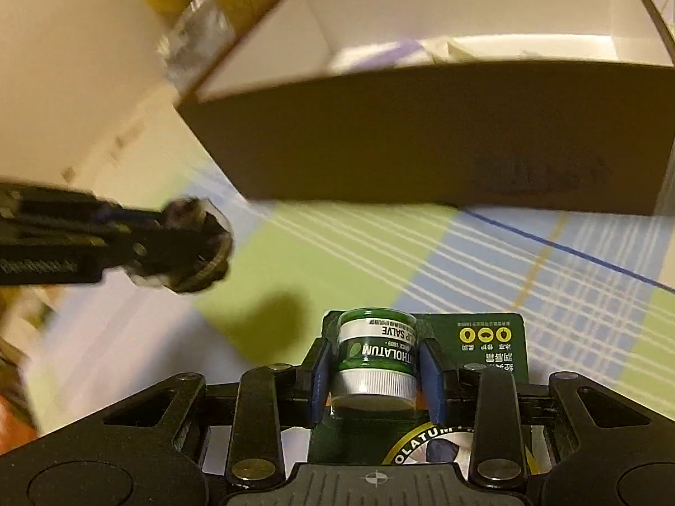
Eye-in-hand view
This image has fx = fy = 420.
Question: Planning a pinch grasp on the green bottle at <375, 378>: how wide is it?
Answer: About 0.9 inches

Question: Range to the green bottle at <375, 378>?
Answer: About 4.6 inches

